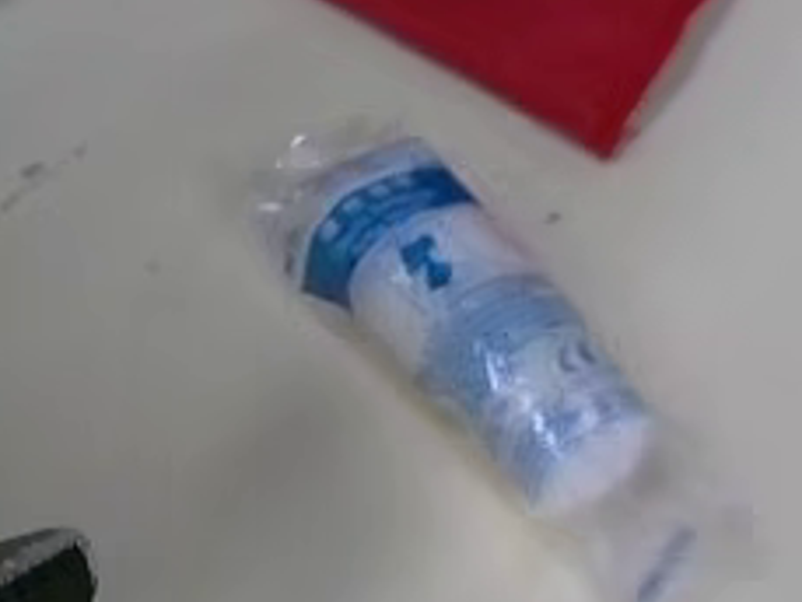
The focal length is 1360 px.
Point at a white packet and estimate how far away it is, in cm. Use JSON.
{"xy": [376, 229], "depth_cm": 23.4}
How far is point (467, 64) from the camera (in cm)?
27.6
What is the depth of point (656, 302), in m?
0.26
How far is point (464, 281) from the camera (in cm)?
23.0
